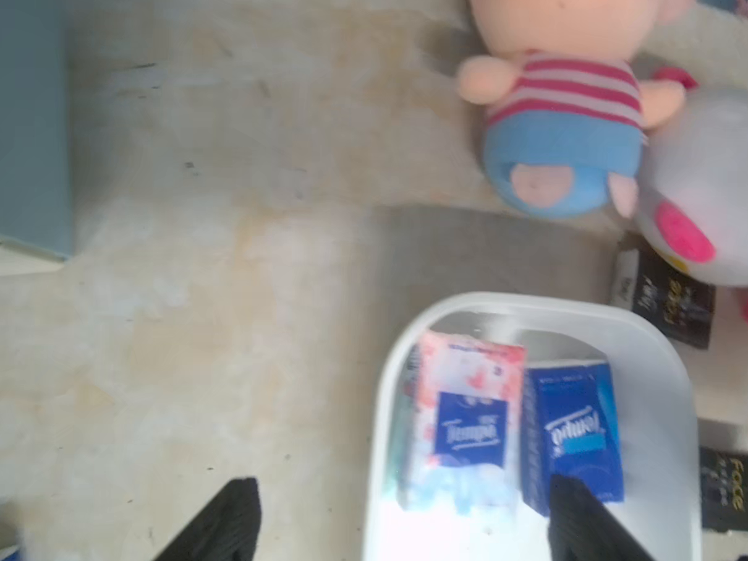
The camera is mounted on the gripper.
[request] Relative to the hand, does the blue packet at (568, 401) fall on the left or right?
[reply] Right
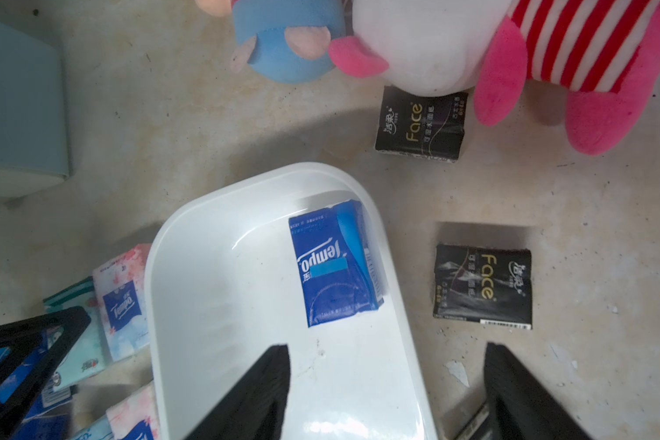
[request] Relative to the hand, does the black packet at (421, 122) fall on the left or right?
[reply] Right
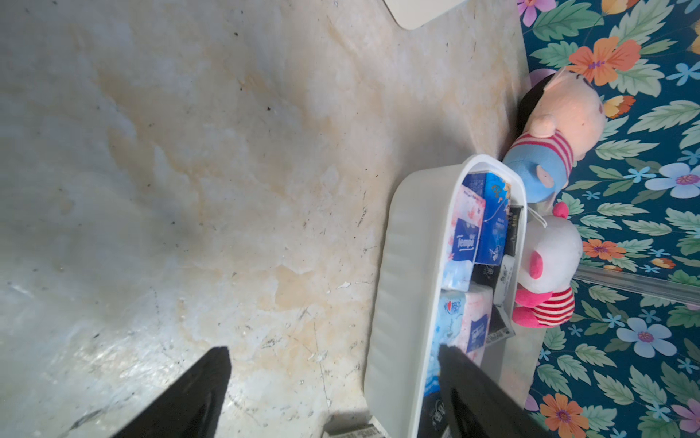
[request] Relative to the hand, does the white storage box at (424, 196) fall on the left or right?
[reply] Right
